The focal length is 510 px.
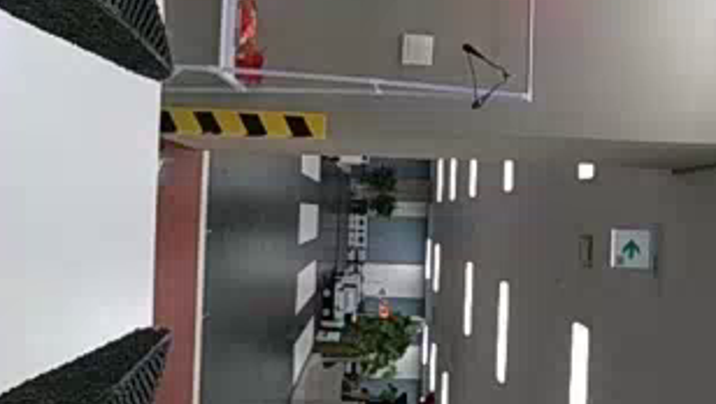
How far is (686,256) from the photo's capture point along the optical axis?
261.5 centimetres

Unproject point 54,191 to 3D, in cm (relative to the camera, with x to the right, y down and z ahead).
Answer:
(-20.9, -0.7, 35.0)

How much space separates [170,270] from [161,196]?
16.15 inches

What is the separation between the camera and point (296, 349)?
660.7 centimetres

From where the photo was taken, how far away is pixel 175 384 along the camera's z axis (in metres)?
2.74

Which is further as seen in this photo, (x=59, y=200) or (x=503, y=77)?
(x=503, y=77)

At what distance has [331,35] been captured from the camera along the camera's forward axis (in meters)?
2.06

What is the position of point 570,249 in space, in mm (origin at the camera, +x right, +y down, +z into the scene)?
(1811, 405, 4227)

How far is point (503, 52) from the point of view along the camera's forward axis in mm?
2029

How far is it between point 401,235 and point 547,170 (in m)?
4.92

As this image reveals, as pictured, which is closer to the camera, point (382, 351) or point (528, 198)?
point (528, 198)

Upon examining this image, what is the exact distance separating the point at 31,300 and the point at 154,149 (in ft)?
0.68

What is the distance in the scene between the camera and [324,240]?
29.513 feet

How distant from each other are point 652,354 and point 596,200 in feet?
4.08

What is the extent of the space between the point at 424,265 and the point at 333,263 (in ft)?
5.69

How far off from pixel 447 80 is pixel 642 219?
186.2 centimetres

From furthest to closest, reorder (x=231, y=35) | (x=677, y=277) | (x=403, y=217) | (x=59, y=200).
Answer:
(x=403, y=217) > (x=677, y=277) > (x=231, y=35) > (x=59, y=200)

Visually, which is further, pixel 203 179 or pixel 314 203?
pixel 314 203

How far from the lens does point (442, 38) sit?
204.3cm

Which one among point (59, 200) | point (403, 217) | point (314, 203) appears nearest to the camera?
point (59, 200)

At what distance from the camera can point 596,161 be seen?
2.54 metres

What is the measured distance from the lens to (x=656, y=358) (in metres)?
2.85

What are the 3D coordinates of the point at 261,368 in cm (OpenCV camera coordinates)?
(-88.6, 153.7, 466.4)
